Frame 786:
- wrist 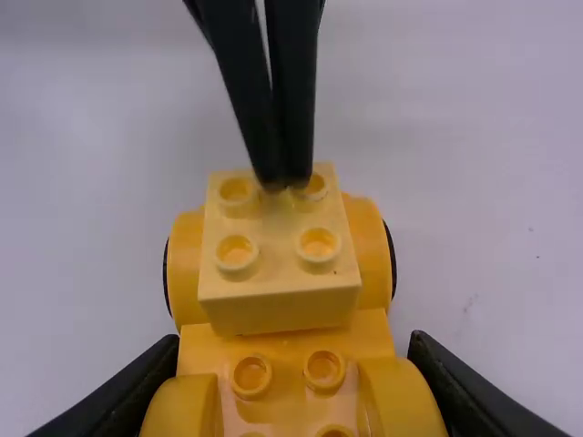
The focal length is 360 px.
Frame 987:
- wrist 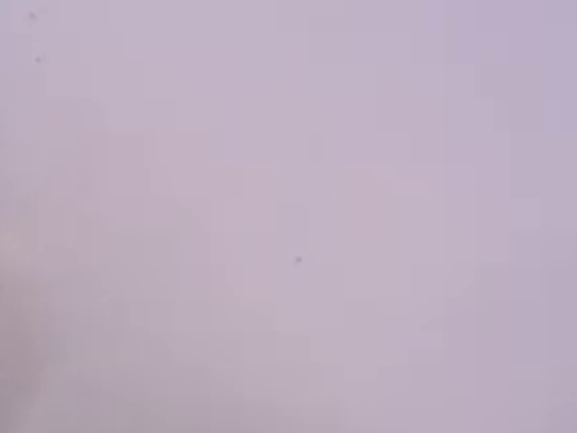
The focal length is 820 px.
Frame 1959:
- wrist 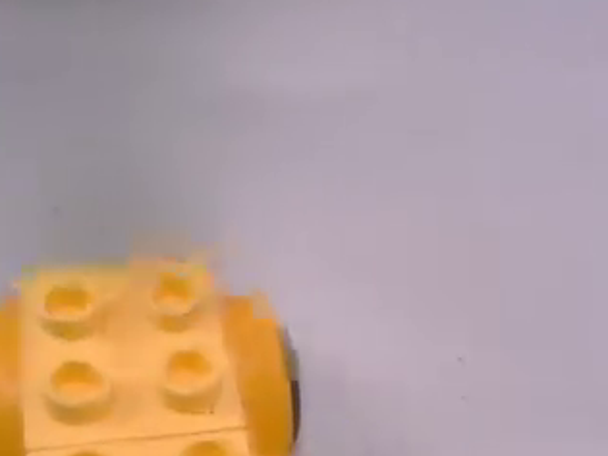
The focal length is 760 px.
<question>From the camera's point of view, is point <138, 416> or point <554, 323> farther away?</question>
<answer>In this photo, of point <554, 323> and point <138, 416>, the more distant one is point <554, 323>.</answer>
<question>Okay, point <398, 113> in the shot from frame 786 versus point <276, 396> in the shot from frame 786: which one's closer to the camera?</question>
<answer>Of point <398, 113> in the shot from frame 786 and point <276, 396> in the shot from frame 786, the shallower in depth is point <276, 396> in the shot from frame 786.</answer>
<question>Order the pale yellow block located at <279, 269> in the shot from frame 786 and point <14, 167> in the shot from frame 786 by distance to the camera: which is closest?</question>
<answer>From the camera's viewpoint, the closer of the pale yellow block located at <279, 269> in the shot from frame 786 and point <14, 167> in the shot from frame 786 is the pale yellow block located at <279, 269> in the shot from frame 786.</answer>
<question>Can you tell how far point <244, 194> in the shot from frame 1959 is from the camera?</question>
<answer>Along the camera's viewing axis, point <244, 194> in the shot from frame 1959 is 21.1 centimeters out.</answer>
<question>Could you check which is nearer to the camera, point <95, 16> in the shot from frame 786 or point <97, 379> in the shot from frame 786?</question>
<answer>Weighing point <95, 16> in the shot from frame 786 against point <97, 379> in the shot from frame 786 for camera distance, the nearer is point <97, 379> in the shot from frame 786.</answer>
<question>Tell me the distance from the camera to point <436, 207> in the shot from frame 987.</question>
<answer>The depth at point <436, 207> in the shot from frame 987 is 23.8 centimeters.</answer>
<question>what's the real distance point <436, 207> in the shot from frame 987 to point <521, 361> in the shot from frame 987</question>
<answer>Taking depth into account, point <436, 207> in the shot from frame 987 and point <521, 361> in the shot from frame 987 are 4.8 centimeters apart.</answer>
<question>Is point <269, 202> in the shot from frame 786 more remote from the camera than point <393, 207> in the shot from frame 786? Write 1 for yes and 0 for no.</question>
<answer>0</answer>
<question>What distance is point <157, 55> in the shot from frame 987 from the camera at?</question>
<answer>The depth at point <157, 55> in the shot from frame 987 is 21.4 centimeters.</answer>
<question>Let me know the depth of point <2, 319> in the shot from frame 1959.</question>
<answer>From the lens, point <2, 319> in the shot from frame 1959 is about 12.0 centimeters away.</answer>
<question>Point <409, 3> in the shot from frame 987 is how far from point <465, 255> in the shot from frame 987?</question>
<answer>The straight-line distance between point <465, 255> in the shot from frame 987 and point <409, 3> in the shot from frame 987 is 7.7 centimeters.</answer>
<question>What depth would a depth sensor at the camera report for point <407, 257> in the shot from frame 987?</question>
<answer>The camera's distance to point <407, 257> in the shot from frame 987 comes out to 22.8 centimeters.</answer>
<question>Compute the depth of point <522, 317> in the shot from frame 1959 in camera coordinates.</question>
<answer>Point <522, 317> in the shot from frame 1959 appears at a camera distance of 19.2 centimeters.</answer>
